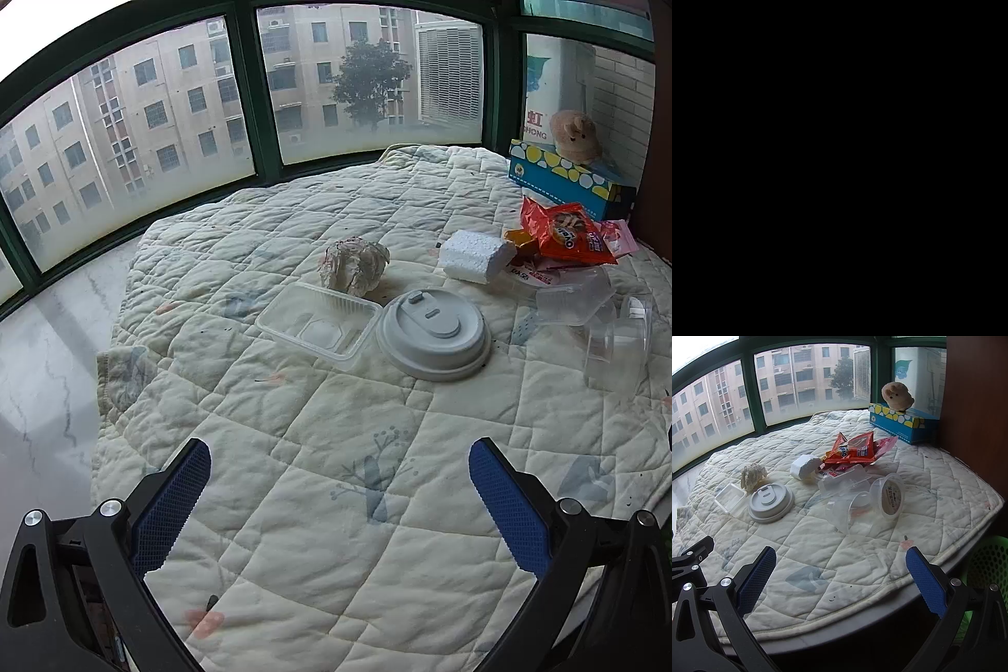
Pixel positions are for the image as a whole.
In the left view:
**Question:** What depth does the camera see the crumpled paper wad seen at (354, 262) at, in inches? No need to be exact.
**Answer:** Around 10 inches.

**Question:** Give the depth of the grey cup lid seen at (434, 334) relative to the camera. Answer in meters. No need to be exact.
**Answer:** Around 0.22 meters.

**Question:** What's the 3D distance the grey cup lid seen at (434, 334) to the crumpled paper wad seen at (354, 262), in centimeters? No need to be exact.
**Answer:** Around 9 centimeters.

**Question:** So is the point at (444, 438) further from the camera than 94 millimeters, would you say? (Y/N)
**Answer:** Y.

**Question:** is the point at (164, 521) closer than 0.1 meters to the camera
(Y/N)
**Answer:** Y.

